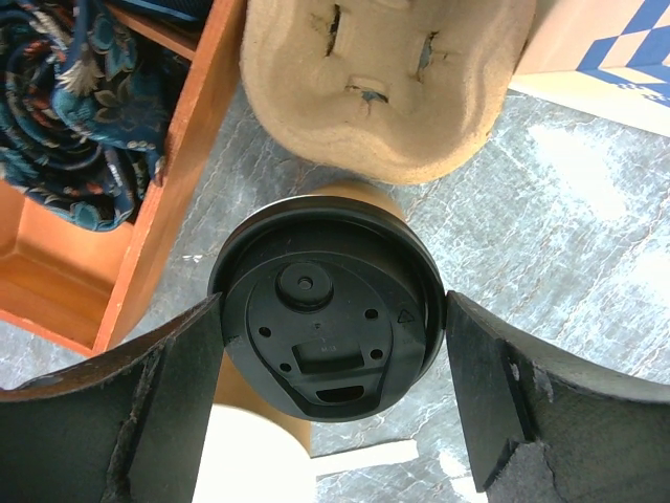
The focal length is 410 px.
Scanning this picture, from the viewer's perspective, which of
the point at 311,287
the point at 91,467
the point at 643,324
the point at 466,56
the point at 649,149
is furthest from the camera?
the point at 643,324

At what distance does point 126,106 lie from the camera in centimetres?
17.0

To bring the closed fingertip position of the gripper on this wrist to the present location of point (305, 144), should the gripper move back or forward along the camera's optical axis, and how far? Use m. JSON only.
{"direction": "forward", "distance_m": 0.023}

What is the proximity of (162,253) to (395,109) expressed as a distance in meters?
0.154

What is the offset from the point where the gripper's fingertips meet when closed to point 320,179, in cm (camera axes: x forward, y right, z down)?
(8.0, -1.0, -5.9)

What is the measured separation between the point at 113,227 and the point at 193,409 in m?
0.102

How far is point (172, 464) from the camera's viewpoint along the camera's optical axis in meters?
0.100

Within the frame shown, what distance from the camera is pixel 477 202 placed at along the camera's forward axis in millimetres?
229

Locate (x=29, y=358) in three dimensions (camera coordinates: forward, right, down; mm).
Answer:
(295, -226, 77)

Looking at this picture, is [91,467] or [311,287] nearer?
[91,467]

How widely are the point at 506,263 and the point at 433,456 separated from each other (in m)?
0.161

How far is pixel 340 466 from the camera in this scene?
0.310 meters

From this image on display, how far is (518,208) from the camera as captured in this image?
0.748ft

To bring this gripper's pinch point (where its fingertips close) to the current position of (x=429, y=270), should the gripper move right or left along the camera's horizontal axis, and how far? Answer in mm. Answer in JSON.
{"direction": "right", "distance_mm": 31}

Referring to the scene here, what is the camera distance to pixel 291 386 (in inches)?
6.02

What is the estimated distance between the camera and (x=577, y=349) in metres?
0.261

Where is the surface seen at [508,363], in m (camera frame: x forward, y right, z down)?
(0.094, 0.039, 0.025)

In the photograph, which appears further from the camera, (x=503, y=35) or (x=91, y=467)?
(x=503, y=35)

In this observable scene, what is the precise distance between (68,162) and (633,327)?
320mm

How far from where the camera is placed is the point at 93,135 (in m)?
0.152

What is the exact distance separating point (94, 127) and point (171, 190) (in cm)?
4.7

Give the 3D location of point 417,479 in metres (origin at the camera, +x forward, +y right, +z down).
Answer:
(0.314, 0.059, 0.175)

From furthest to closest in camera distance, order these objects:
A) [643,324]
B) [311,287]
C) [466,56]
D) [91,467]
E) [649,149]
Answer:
[643,324], [649,149], [466,56], [311,287], [91,467]

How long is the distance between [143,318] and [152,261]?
2.68 inches

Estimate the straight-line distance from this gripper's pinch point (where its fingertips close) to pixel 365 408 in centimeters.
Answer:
4.0

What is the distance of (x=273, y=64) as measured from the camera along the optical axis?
6.46 inches
